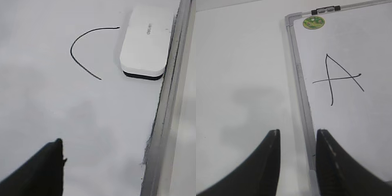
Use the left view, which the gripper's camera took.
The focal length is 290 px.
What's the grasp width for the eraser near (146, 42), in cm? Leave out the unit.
6.2
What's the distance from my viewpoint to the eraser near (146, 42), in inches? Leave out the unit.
15.3
